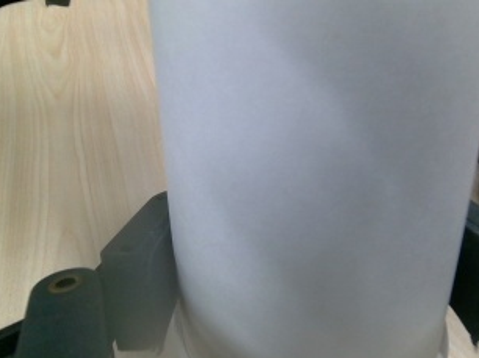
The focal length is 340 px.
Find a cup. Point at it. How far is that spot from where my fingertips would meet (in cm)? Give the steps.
Where the fingertips would meet: pixel (300, 206), depth ≈ 11.2 cm
Cup: pixel (318, 171), depth ≈ 4.9 cm
Ahead = object depth - fingertip depth = 4.9 - 11.2 = -6.3 cm
Right of the fingertips ≈ -0.2 cm
Down from the fingertips ≈ -0.9 cm
Straight-line distance = √(ahead² + right² + down²) = √((-6.3)² + (-0.2)² + (-0.9)²) = 6.4 cm
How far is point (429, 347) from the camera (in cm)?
7.2
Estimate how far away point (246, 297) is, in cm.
6.1
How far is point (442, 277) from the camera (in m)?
0.065
